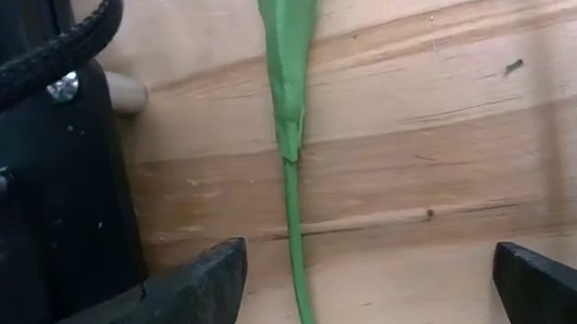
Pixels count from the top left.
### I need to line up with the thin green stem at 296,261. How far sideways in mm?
25mm left

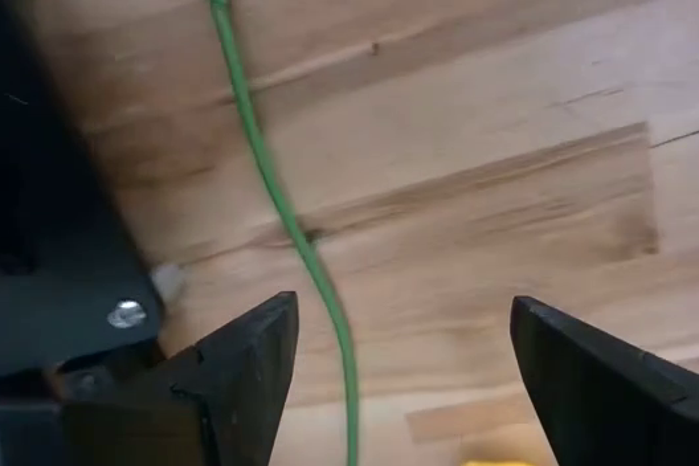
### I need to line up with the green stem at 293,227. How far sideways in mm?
36mm left

